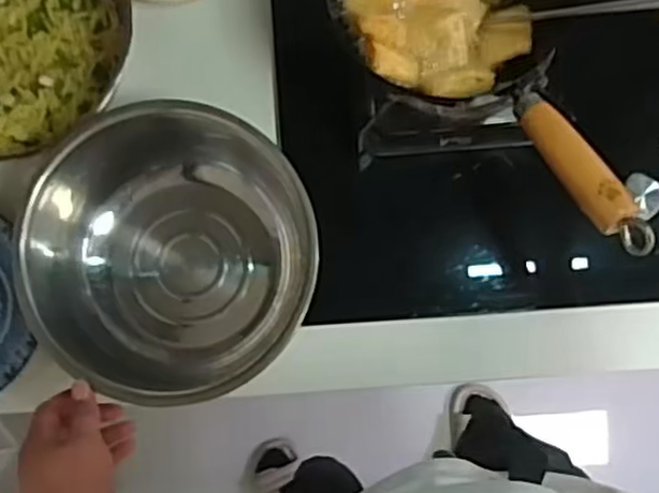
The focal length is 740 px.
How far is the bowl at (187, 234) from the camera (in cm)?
69.4
